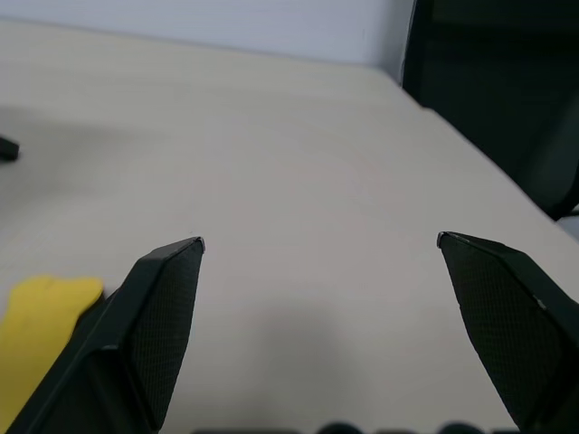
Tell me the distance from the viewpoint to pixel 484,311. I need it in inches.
Pixel 484,311 sits about 3.2 inches away.
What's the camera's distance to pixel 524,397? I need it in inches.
It's roughly 2.7 inches from the lens.
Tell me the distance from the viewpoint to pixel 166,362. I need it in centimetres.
Estimated at 7.4 centimetres.
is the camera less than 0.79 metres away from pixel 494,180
Yes
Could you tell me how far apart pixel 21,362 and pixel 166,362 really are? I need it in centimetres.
Somewhere around 9.8 centimetres.
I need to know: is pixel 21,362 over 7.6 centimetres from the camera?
Yes
